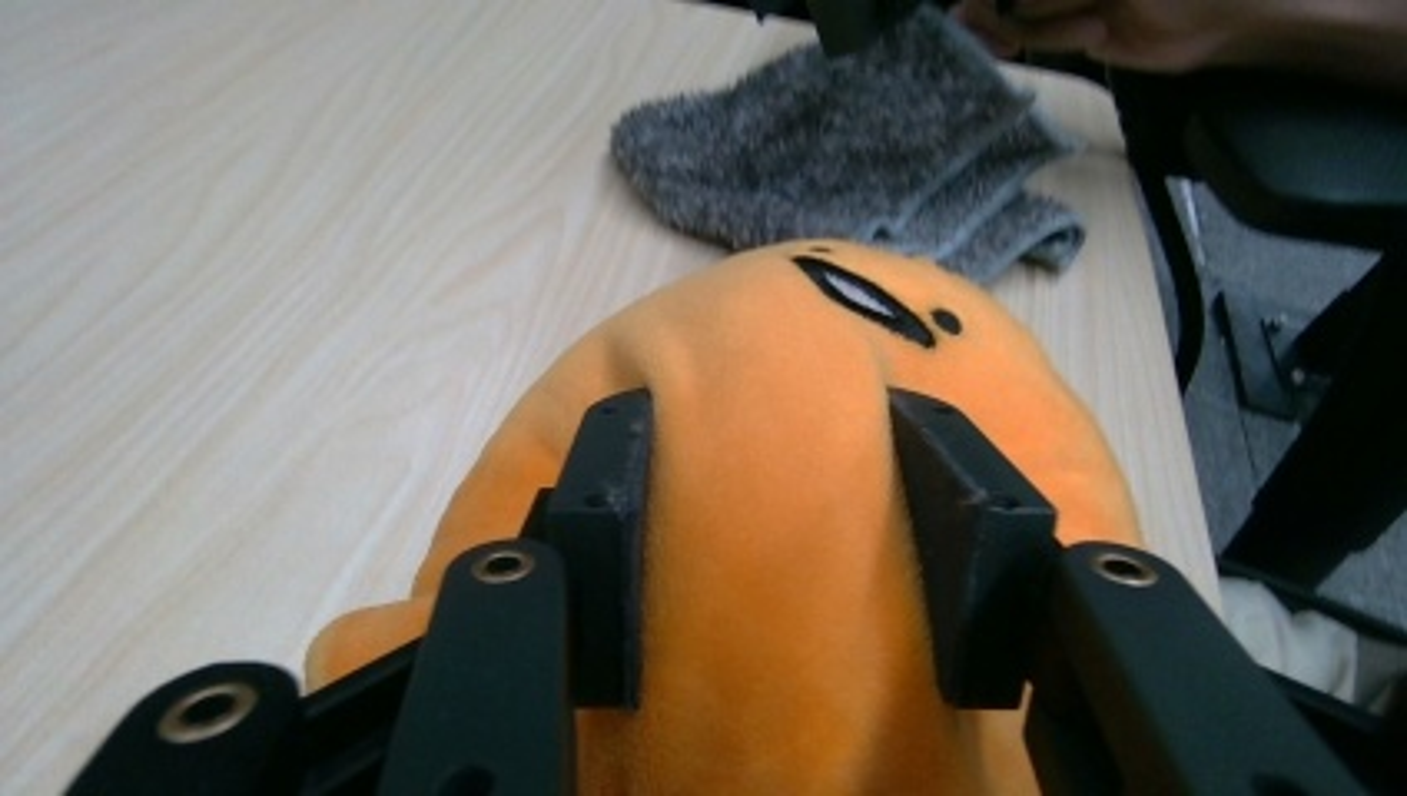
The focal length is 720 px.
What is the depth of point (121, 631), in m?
0.172
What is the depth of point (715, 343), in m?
0.118
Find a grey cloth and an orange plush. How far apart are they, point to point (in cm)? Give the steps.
Grey cloth: pixel (877, 147), depth: about 26.1 cm
Orange plush: pixel (794, 704), depth: about 8.4 cm
Gap in the image plane: about 13.7 cm
Depth gap = 26.1 - 8.4 = 17.7 cm
Straight-line distance = sqrt(gap in the image plane^2 + depth gap^2) = sqrt(13.7^2 + 17.7^2) = 22.4 cm
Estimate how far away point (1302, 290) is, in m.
1.340
